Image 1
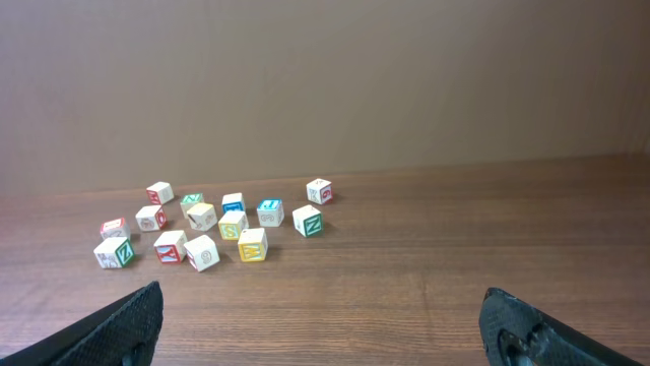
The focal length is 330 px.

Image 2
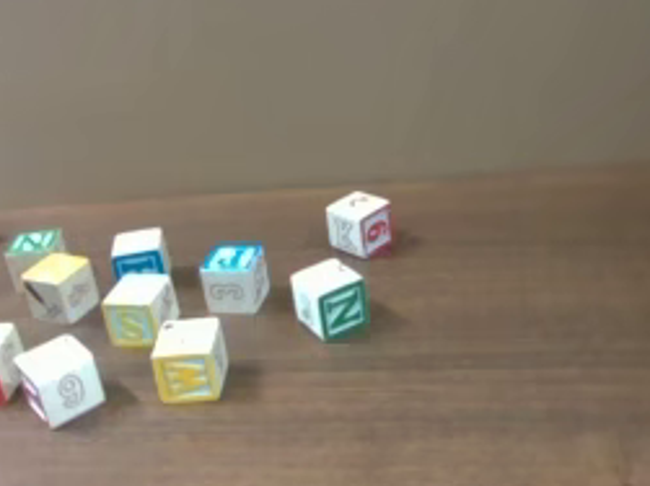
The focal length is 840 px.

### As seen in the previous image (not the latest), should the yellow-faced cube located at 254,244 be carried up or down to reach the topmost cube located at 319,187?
up

